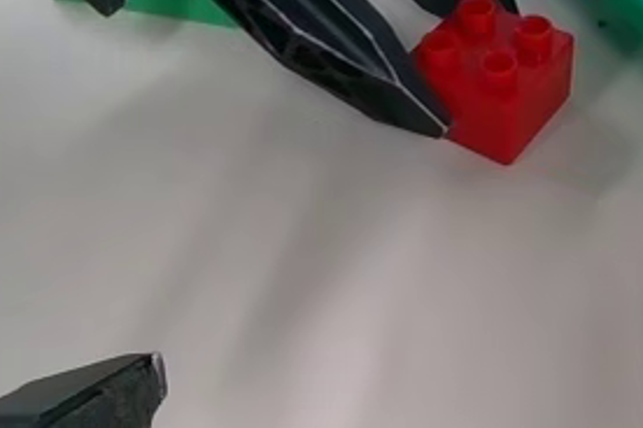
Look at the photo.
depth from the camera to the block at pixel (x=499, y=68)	21.6cm
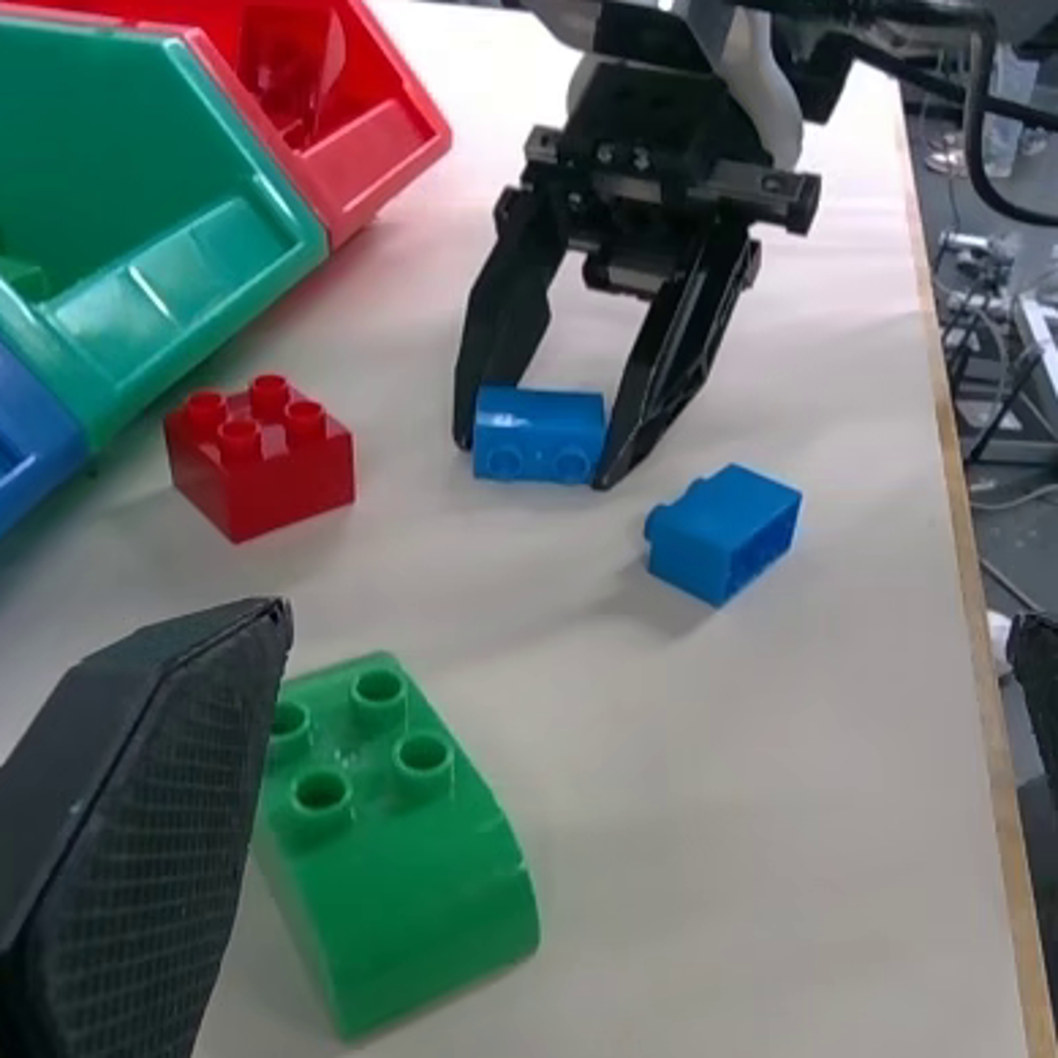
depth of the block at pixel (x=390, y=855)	14.5cm
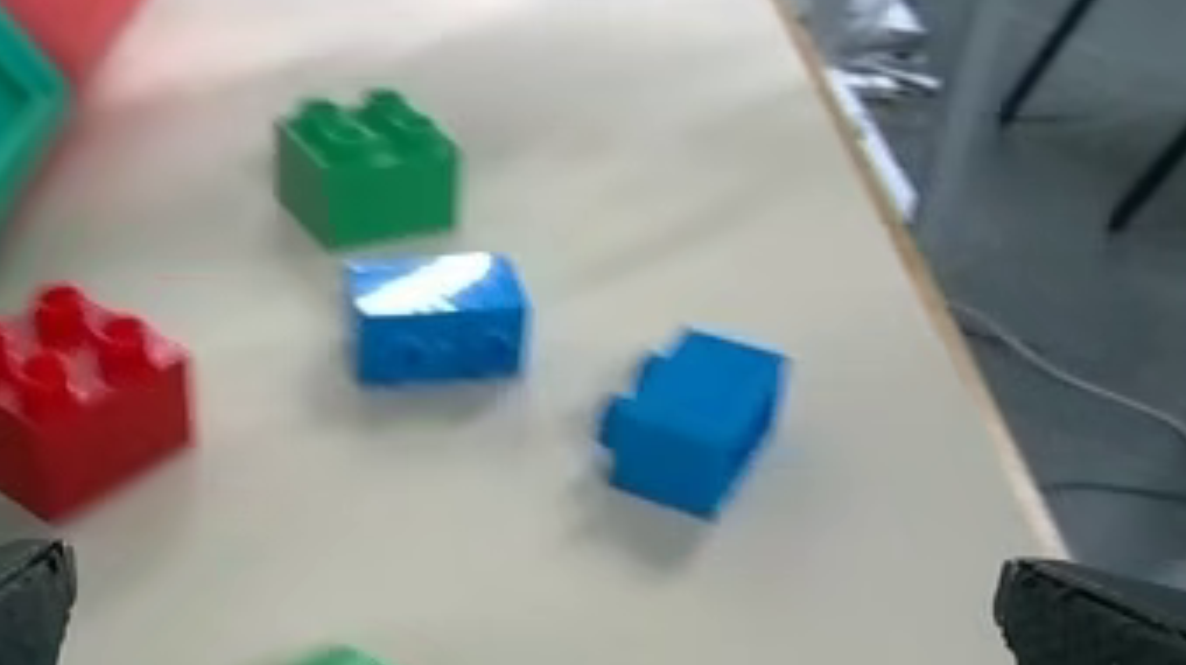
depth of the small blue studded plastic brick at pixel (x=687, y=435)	21.7cm
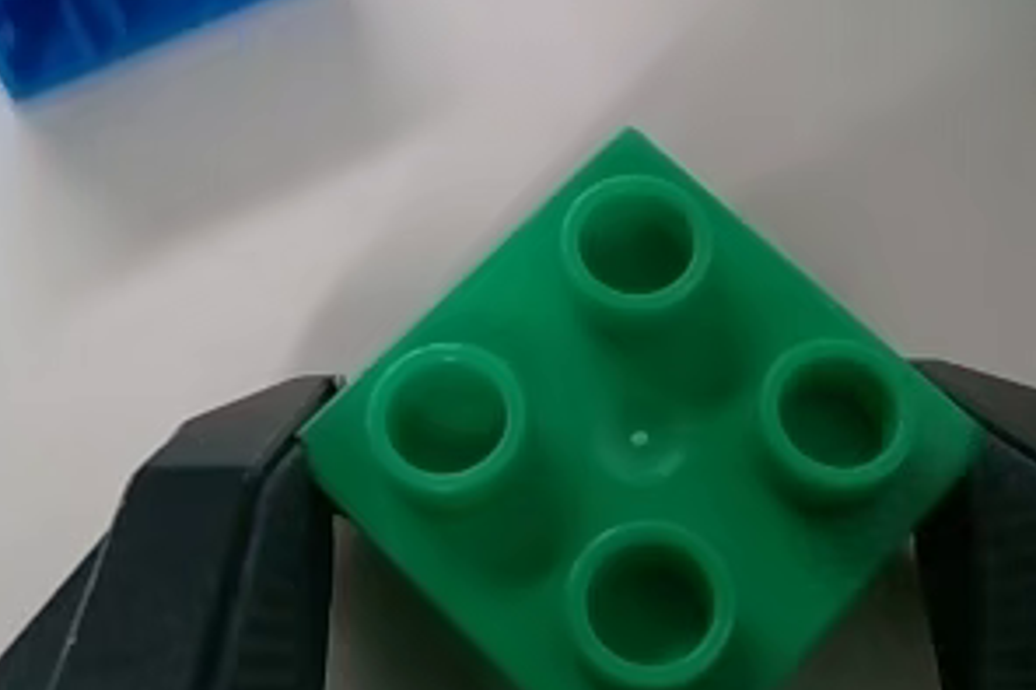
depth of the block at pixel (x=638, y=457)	8.5cm
